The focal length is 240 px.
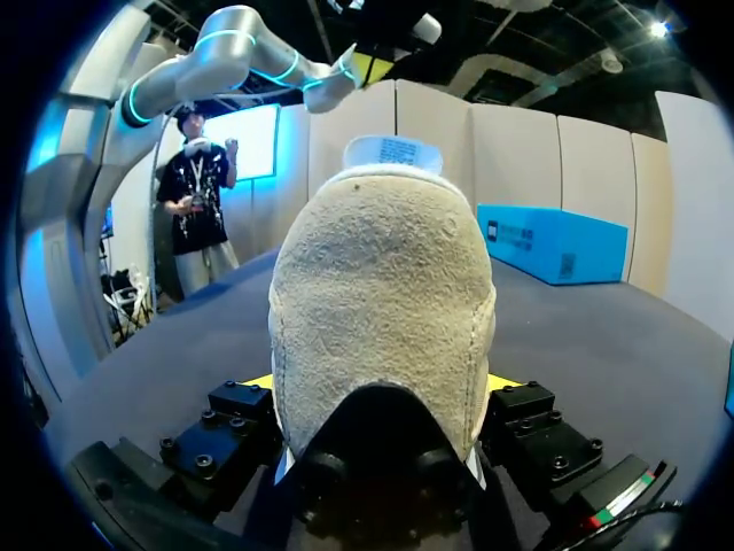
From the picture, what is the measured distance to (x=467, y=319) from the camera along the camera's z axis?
0.223ft

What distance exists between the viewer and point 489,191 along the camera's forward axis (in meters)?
1.74

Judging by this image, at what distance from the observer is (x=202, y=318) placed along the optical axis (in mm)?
242

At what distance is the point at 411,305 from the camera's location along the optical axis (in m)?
0.07

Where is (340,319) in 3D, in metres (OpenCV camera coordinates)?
(-0.012, 0.010, 0.065)

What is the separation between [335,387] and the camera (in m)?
0.06

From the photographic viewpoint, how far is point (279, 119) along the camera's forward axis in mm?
1531

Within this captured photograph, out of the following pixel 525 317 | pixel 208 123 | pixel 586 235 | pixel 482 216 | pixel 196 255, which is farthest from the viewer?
pixel 208 123

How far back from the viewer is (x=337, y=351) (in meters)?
0.06

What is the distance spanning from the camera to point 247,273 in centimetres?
43.7

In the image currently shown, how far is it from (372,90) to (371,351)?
1.96 m

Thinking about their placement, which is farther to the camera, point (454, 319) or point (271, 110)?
point (271, 110)

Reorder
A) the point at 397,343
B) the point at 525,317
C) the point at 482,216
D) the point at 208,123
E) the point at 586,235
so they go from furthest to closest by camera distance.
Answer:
the point at 208,123, the point at 482,216, the point at 586,235, the point at 525,317, the point at 397,343

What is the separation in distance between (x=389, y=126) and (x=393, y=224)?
1.75 m

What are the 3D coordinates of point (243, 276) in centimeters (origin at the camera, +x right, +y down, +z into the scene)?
(-27.7, -1.3, 42.4)

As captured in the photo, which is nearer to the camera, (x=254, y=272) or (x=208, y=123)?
(x=254, y=272)

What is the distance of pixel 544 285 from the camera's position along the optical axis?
370mm

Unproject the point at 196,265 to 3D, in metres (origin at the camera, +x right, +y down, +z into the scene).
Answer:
(-1.078, -0.097, 1.094)

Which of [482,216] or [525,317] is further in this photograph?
[482,216]

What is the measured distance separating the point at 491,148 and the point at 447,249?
208.3cm

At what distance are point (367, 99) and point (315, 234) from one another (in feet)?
6.27

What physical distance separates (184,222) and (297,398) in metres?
1.41
